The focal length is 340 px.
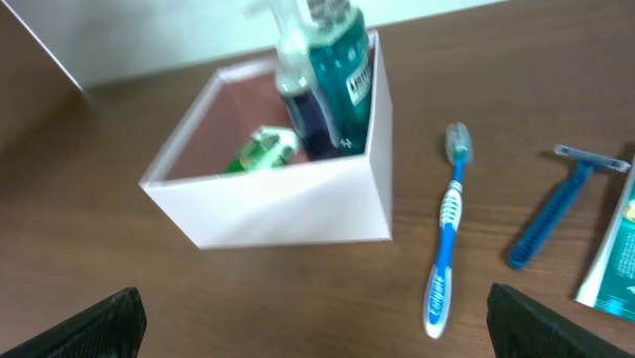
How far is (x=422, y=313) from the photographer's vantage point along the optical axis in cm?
23.3

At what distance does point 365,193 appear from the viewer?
0.246 meters

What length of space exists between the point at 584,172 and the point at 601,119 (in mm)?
77

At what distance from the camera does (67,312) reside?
33.6 cm

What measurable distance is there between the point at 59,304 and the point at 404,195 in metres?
0.371

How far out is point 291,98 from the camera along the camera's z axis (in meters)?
0.313

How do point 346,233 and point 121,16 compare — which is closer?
point 346,233

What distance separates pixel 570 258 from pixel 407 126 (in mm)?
196

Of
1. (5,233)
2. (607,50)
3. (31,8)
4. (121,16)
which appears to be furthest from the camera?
(31,8)

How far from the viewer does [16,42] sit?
824 millimetres

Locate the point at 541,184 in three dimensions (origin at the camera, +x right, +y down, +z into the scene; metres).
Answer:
(0.178, 0.005, 0.274)

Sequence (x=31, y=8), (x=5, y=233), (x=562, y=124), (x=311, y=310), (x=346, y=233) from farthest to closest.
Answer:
(x=31, y=8)
(x=5, y=233)
(x=562, y=124)
(x=346, y=233)
(x=311, y=310)

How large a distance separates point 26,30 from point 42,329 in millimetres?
875

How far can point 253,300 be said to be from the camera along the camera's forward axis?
27.9cm

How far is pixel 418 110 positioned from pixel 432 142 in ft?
0.201

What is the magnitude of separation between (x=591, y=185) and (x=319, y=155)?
0.231 meters

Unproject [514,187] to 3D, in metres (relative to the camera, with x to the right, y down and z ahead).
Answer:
(0.160, 0.007, 0.280)

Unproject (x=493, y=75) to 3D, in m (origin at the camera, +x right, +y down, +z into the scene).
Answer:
(0.201, -0.118, 0.395)

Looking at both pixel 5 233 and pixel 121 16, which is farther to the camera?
pixel 121 16

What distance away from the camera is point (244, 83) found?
0.424m

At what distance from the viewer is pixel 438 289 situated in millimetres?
231

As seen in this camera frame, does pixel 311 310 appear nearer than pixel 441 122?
Yes

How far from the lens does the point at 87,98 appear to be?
2.799 feet
